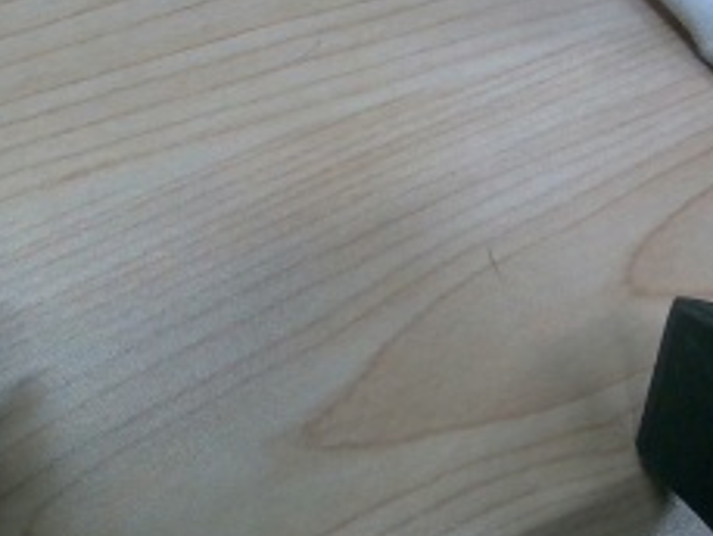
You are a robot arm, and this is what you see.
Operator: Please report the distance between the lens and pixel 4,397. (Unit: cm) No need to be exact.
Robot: Somewhere near 9 cm.
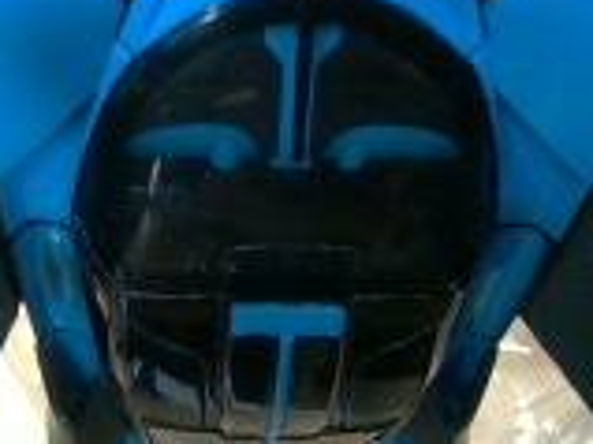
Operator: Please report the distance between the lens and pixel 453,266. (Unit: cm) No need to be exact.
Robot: Somewhere near 8 cm.
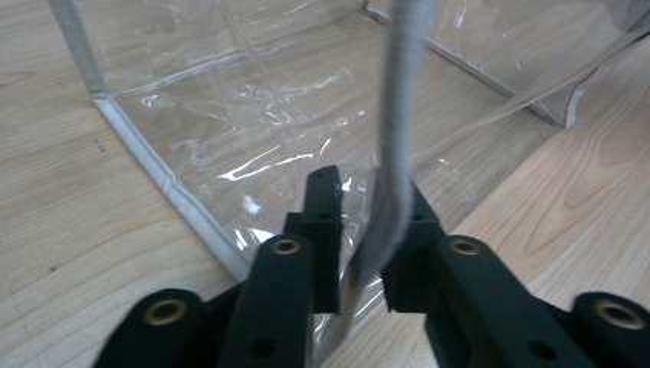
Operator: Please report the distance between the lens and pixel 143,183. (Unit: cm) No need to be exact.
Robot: Somewhere near 18 cm.
